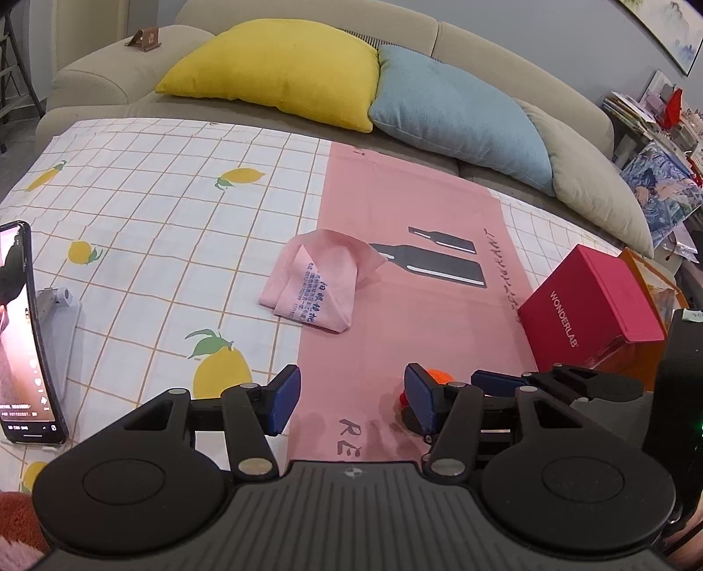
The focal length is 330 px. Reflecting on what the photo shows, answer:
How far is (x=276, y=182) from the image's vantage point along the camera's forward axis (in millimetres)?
393

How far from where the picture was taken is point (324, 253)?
0.986 ft

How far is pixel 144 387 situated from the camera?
20.6 cm

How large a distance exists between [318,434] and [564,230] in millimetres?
571

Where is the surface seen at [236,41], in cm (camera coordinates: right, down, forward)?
(-23.6, -51.0, 48.2)

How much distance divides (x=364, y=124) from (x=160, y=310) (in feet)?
1.450

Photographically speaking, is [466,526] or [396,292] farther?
[396,292]

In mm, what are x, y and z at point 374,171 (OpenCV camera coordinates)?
(31, -183, 463)

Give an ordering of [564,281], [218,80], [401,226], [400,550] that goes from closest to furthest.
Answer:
[400,550] → [564,281] → [401,226] → [218,80]

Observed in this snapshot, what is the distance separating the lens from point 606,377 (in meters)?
0.165

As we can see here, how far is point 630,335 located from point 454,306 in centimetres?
19.1

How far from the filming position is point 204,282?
27.8 centimetres

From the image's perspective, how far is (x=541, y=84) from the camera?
95.9 cm

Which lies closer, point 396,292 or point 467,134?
point 396,292

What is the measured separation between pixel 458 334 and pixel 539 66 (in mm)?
1458

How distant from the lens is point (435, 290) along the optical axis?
1.140ft

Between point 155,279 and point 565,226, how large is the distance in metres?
0.667

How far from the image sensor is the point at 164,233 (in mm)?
299

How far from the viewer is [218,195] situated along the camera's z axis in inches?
13.88

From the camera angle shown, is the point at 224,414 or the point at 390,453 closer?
the point at 224,414

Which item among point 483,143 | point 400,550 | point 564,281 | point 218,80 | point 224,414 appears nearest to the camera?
point 400,550

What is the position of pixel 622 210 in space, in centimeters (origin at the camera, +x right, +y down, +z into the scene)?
(65.6, -20.5, 57.8)

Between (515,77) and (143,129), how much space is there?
49.48 inches
